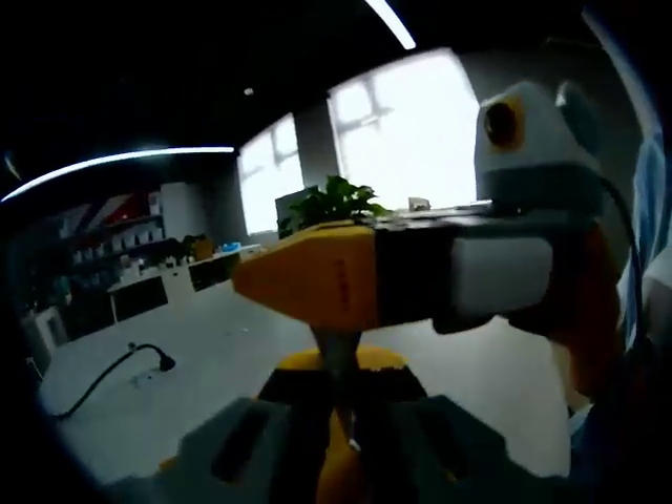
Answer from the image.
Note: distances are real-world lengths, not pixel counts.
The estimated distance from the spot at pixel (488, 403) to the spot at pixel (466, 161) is 2.22 m.
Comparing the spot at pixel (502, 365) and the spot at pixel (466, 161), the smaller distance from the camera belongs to the spot at pixel (502, 365).
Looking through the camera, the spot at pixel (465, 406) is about 0.16 m away.
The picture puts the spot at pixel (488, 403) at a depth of 0.15 m.
